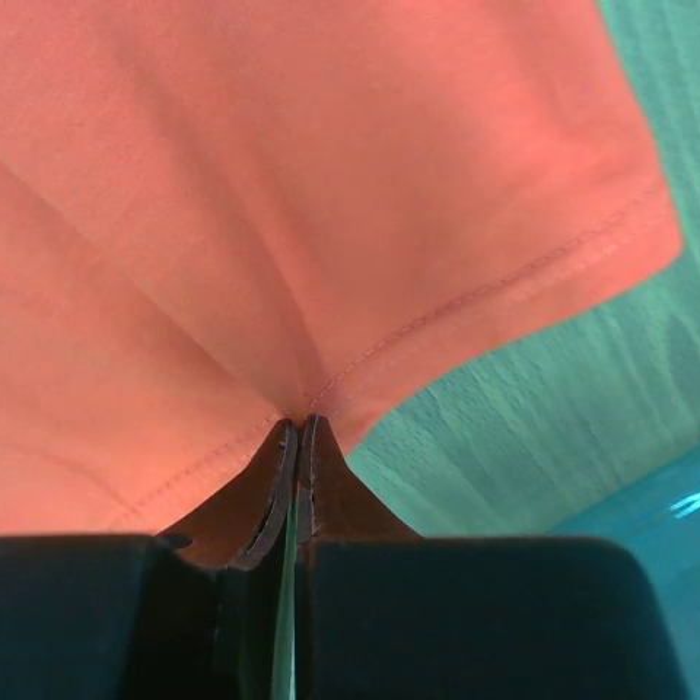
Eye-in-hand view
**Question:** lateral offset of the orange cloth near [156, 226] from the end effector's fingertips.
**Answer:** left: 0.033 m

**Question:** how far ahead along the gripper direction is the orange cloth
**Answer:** 0.027 m

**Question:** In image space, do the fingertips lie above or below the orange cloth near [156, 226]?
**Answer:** below

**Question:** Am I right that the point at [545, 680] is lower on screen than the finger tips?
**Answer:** yes

